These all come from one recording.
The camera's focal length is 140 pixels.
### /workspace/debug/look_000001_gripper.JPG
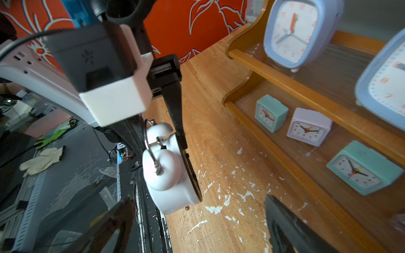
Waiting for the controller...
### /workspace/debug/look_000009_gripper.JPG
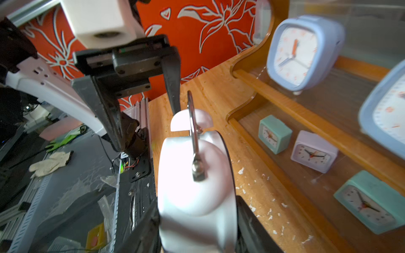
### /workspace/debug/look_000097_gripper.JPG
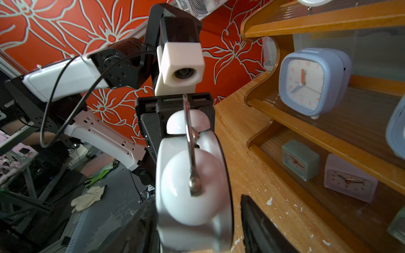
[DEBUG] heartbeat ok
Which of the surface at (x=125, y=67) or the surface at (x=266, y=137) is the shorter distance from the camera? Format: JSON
{"estimate": "surface at (x=125, y=67)"}
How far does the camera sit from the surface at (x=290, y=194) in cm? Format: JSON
{"estimate_cm": 31.7}
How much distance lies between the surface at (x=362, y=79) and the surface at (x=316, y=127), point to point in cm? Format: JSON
{"estimate_cm": 11.0}
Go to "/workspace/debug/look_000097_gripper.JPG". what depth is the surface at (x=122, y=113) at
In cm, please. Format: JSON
{"estimate_cm": 69.6}
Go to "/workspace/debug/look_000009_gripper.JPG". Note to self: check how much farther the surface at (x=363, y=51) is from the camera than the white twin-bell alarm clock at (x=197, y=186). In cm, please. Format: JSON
{"estimate_cm": 18.8}
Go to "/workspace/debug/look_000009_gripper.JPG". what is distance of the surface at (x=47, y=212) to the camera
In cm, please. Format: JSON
{"estimate_cm": 47.9}
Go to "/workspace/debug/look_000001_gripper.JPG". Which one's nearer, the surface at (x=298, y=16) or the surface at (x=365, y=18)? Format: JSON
{"estimate": "surface at (x=298, y=16)"}
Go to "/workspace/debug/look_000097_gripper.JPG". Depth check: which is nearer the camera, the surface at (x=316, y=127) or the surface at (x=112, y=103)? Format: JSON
{"estimate": "surface at (x=316, y=127)"}
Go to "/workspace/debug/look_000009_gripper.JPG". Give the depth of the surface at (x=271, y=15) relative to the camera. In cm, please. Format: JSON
{"estimate_cm": 29.7}
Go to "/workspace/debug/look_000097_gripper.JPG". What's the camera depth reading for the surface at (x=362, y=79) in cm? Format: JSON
{"estimate_cm": 23.5}
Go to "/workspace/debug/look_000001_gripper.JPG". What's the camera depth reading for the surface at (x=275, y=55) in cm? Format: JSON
{"estimate_cm": 25.3}
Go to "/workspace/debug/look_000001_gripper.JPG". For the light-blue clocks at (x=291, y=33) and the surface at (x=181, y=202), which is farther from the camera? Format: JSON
{"estimate": "light-blue clocks at (x=291, y=33)"}
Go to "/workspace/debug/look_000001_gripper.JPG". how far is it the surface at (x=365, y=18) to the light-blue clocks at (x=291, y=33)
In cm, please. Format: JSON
{"estimate_cm": 16.0}
